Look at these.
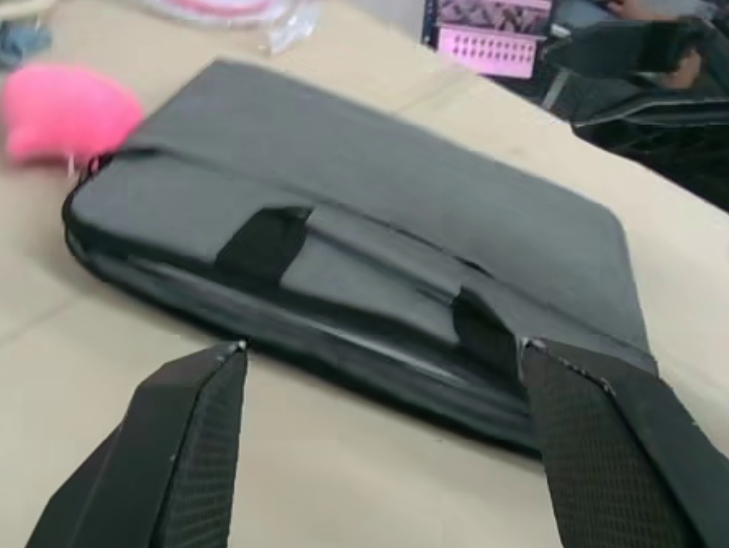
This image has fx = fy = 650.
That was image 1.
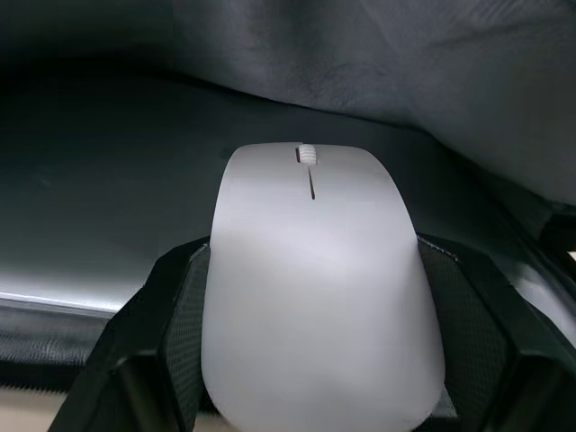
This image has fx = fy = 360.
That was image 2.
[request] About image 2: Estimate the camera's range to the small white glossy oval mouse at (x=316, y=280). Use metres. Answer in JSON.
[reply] {"estimate_m": 0.082}
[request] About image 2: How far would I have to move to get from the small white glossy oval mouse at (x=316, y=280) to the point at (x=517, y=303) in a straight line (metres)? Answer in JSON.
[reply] {"estimate_m": 0.040}
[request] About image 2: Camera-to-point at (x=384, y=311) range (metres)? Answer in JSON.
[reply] {"estimate_m": 0.080}
